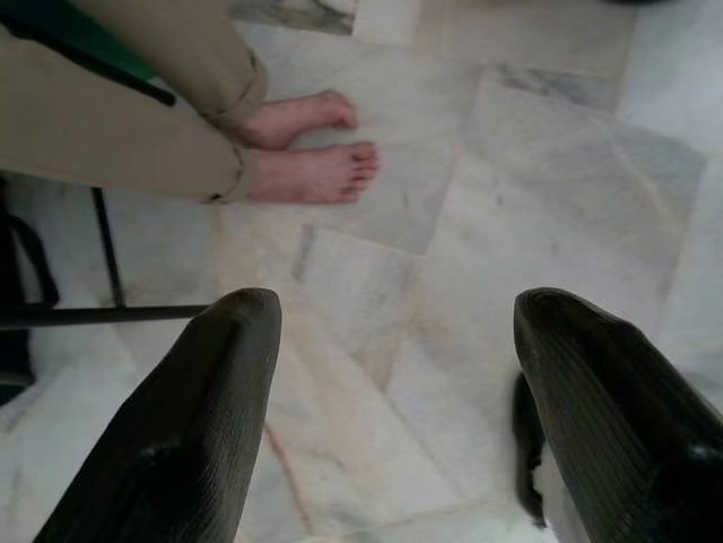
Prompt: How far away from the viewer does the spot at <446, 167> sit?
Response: Approx. 708 mm.

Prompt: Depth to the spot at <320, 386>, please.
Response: Approx. 720 mm.

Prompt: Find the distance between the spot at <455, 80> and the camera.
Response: Approx. 723 mm.

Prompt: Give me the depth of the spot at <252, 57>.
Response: Approx. 639 mm.

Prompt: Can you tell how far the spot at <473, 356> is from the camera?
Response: Approx. 666 mm.

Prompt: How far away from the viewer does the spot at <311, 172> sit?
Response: Approx. 716 mm.

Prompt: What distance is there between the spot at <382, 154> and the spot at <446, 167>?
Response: Approx. 106 mm.

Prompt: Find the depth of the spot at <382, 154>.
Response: Approx. 737 mm.

